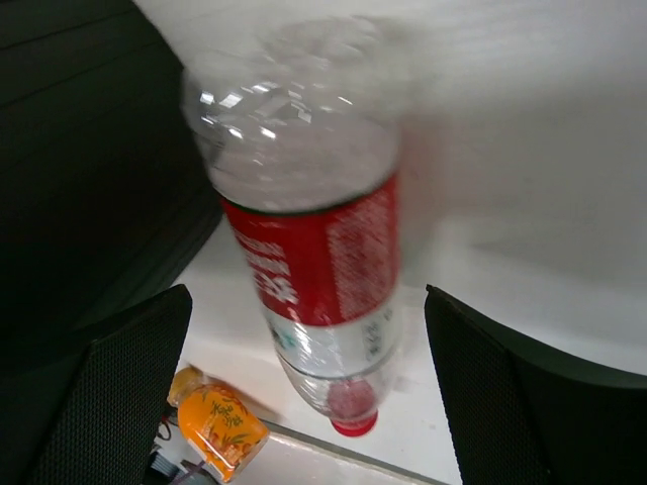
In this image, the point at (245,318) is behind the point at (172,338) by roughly 17.4cm.
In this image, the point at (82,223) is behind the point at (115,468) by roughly 3.7cm.
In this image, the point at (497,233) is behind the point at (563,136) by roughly 3.4cm.
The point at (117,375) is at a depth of 9.8cm.
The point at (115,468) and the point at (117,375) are 2.3cm apart.
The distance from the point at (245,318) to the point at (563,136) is 24.4cm.
